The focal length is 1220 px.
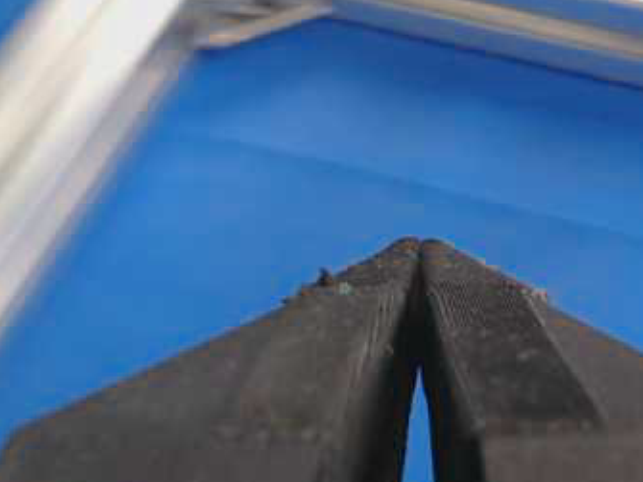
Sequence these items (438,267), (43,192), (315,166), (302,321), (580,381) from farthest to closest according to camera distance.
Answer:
(315,166) → (43,192) → (438,267) → (302,321) → (580,381)

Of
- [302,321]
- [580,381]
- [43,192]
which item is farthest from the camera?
[43,192]

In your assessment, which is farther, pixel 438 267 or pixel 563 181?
pixel 563 181

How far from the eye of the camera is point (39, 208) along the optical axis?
0.906 ft

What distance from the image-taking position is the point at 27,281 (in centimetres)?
27.8

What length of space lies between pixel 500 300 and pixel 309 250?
0.578ft

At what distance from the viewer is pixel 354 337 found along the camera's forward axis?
10.4cm

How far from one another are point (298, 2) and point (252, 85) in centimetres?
2.9

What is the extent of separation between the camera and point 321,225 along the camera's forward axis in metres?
0.299

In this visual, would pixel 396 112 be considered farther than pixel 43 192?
Yes

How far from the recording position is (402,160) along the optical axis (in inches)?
12.31

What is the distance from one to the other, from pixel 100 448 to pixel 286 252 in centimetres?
21.9

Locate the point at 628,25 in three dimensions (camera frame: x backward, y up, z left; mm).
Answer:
(-322, 58, -82)

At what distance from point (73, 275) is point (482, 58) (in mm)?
128

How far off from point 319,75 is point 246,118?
0.084 ft

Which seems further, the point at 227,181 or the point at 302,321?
the point at 227,181

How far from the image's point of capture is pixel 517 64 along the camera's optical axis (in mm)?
337

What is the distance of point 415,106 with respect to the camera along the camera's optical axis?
32.6 cm

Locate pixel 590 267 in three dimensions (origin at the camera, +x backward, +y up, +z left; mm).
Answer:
(-290, -6, -64)

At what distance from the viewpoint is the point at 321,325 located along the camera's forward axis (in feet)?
0.352

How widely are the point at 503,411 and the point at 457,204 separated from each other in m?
0.224

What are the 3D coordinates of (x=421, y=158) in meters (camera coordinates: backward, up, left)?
(-0.313, 0.021, -0.026)

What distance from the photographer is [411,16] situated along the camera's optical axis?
33.7 centimetres
